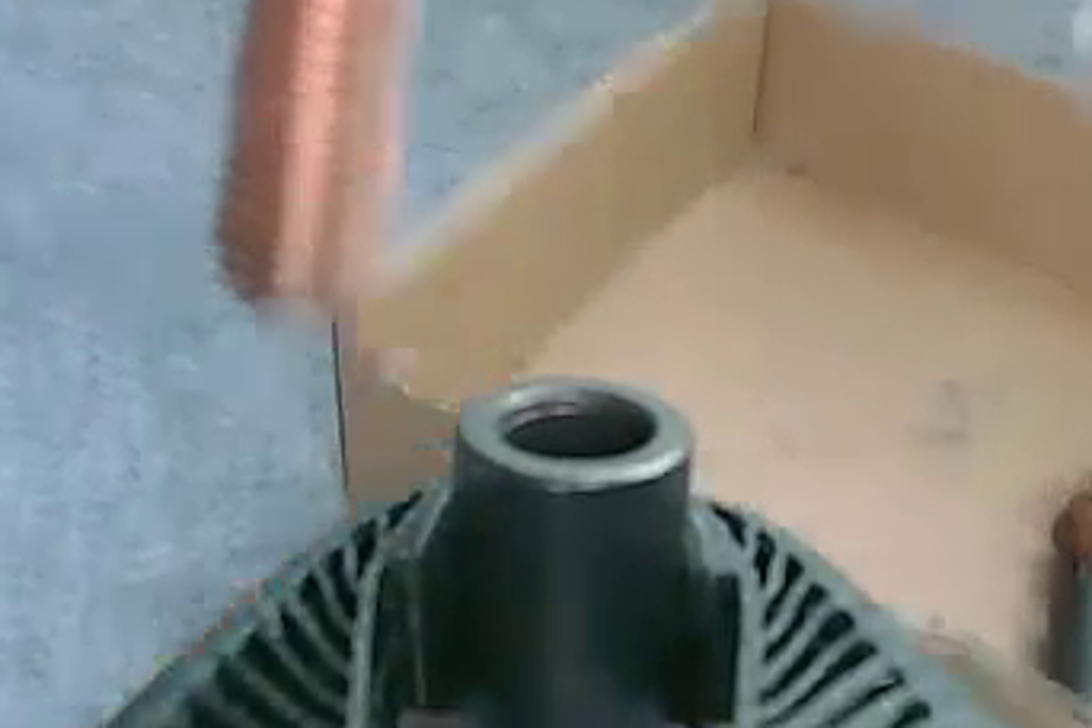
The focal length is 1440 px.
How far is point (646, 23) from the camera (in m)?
0.431
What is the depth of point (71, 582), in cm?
25.5
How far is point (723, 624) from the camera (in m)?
0.111
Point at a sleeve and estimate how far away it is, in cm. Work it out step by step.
Location: (566, 598)
Endpoints: (416, 624), (720, 624)
Span in pixels = 720 - 416 = 304 px
Physical span ~ 2.3 cm
Depth = focal length * physical span / span in pixels = 1440 * 2.3 / 304 = 10.9 cm
